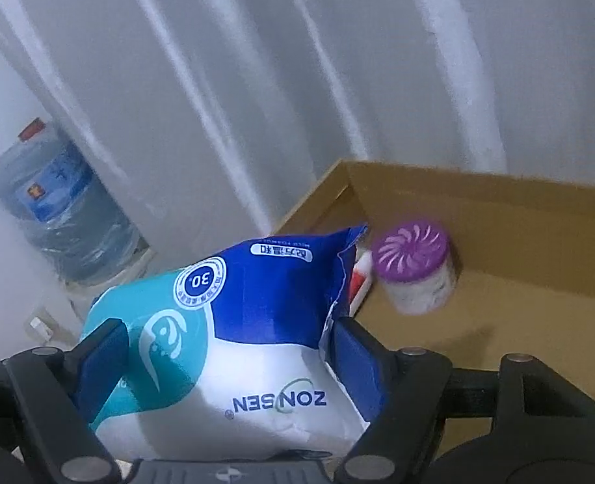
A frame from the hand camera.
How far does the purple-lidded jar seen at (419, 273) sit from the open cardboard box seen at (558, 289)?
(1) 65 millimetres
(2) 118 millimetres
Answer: (2)
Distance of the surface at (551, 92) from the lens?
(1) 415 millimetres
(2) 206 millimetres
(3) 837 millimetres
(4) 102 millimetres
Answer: (1)
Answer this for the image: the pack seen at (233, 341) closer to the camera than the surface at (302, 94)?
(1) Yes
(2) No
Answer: (1)
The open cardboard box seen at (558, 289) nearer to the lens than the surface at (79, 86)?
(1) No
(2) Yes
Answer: (2)
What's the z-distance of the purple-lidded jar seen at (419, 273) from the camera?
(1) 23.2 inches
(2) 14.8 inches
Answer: (2)
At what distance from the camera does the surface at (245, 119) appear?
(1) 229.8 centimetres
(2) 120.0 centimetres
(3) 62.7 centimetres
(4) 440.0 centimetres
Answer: (3)
